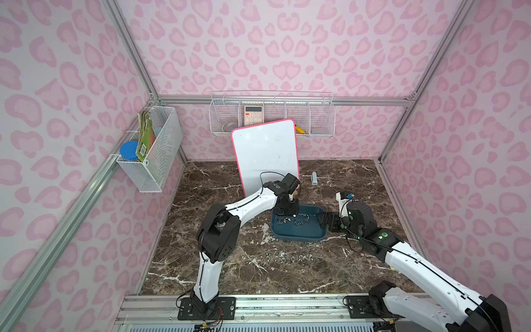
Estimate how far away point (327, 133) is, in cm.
100.6
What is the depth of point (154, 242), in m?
0.968
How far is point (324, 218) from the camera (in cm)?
71.7
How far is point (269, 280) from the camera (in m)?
0.813
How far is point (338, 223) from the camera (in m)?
0.709
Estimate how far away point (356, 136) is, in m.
1.157
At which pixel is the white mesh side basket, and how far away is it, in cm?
(160, 134), 79.3 cm
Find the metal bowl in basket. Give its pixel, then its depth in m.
(229, 126), 0.948 m
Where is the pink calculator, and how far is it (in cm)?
(253, 114), 96.2 cm
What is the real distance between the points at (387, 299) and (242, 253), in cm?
54.2
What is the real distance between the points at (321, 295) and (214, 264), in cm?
46.9
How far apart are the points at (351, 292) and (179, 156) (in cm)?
110.2
